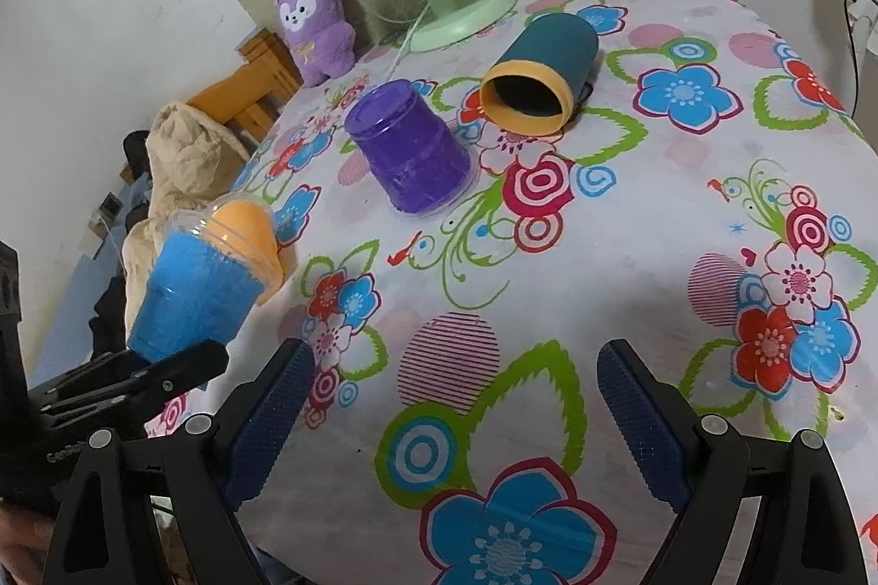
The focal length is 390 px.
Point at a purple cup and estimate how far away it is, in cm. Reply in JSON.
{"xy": [417, 160], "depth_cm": 24.0}
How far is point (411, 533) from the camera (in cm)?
14.2
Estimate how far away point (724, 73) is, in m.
0.221
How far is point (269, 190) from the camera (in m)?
0.441
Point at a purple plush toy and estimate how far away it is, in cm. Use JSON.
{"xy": [319, 38], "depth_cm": 54.9}
